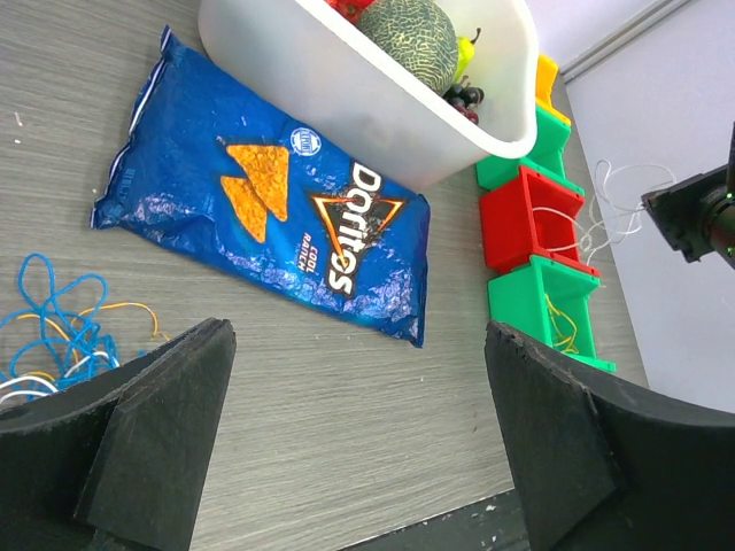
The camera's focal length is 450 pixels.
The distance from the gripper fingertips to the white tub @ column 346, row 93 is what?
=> ~0.289 meters.
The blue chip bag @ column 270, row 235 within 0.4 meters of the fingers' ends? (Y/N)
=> Y.
